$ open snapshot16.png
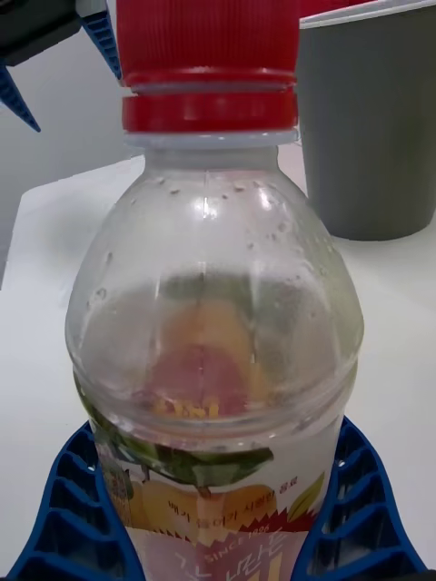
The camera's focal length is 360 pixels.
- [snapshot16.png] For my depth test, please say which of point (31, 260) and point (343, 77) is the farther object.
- point (31, 260)
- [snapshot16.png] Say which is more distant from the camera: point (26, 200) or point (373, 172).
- point (26, 200)
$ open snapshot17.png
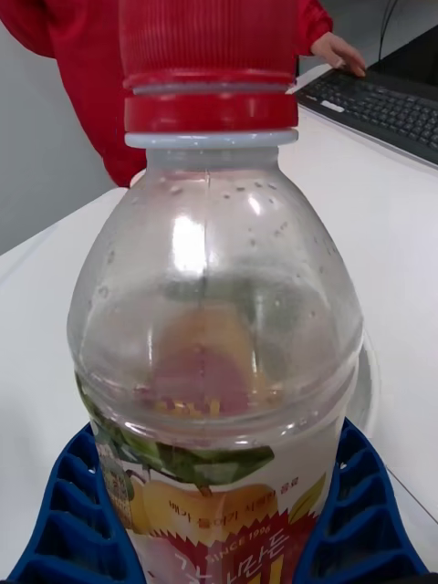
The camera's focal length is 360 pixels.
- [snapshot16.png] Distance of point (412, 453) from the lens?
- 9.2 inches
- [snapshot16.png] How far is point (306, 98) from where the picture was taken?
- 14.6 inches
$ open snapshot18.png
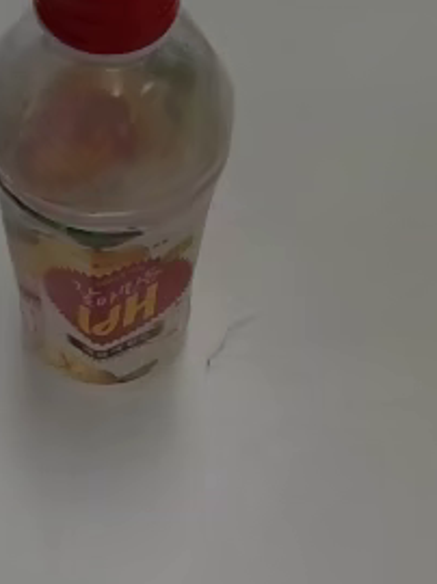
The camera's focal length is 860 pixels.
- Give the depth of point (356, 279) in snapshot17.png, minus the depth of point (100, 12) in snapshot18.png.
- 14.8 inches
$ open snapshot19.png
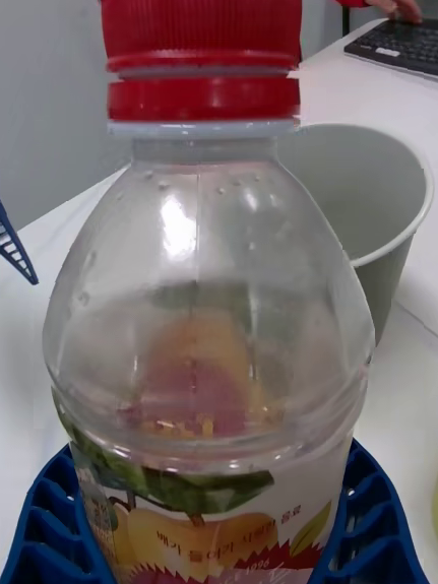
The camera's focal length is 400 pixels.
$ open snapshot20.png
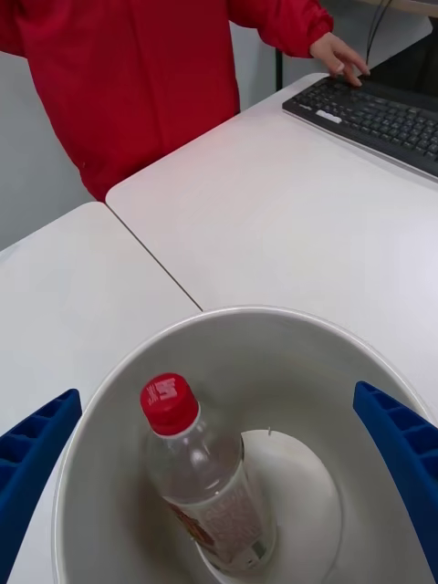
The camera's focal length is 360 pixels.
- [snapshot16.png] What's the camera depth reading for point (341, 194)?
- 16.1 inches
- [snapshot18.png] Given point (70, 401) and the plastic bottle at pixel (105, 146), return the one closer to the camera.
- the plastic bottle at pixel (105, 146)
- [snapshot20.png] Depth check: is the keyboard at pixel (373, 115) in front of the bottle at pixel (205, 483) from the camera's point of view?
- no
